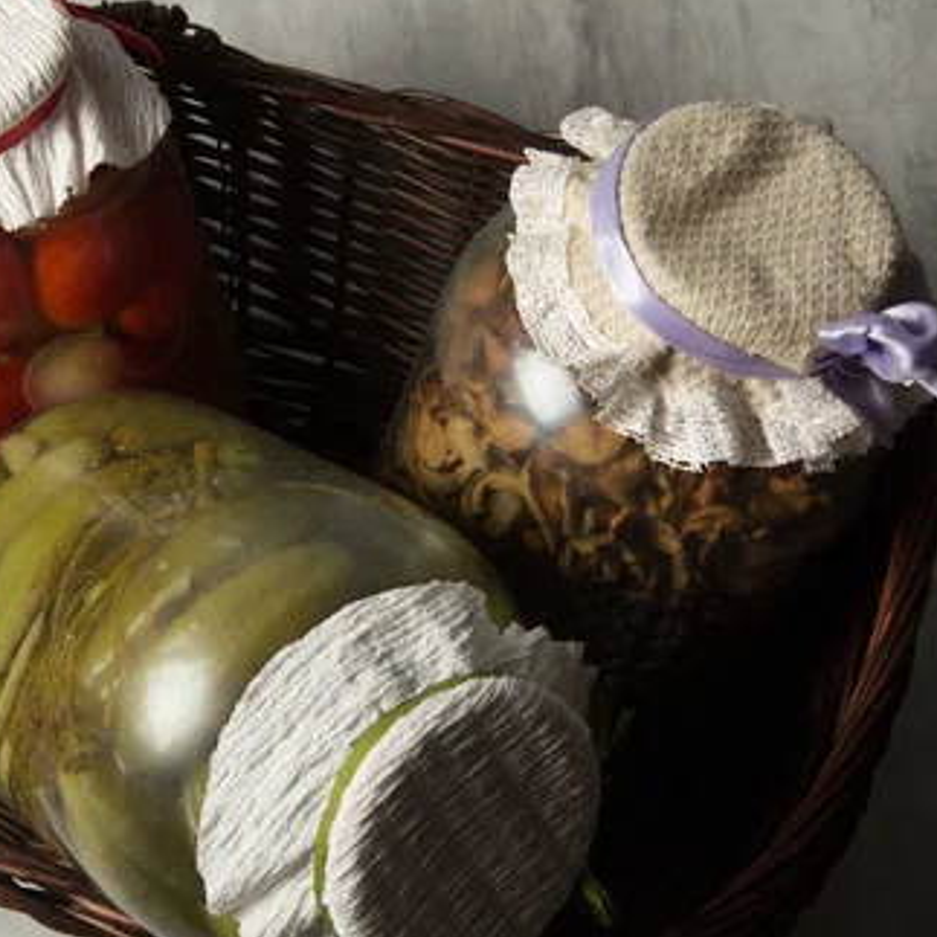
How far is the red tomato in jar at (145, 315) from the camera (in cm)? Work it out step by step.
Endpoints: (115, 317), (185, 317)
Actual size ~ 2.7 cm
Apparent size = 185 - 115 = 70 px
Focal length ~ 1800 px
Depth = focal length * actual size / apparent size = 1800 * 2.7 / 70 = 69.4 cm
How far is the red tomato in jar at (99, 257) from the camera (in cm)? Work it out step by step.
Endpoints: (91, 206), (91, 326)
Actual size ~ 4.3 cm
Apparent size = 326 - 206 = 120 px
Depth = focal length * actual size / apparent size = 1800 * 4.3 / 120 = 64.5 cm
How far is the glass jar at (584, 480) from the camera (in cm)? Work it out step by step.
Endpoints: (447, 279), (832, 543)
Actual size ~ 15.5 cm
Apparent size = sqrt((832 - 447)**2 + (543 - 279)**2) = 467 px
Depth = focal length * actual size / apparent size = 1800 * 15.5 / 467 = 59.7 cm
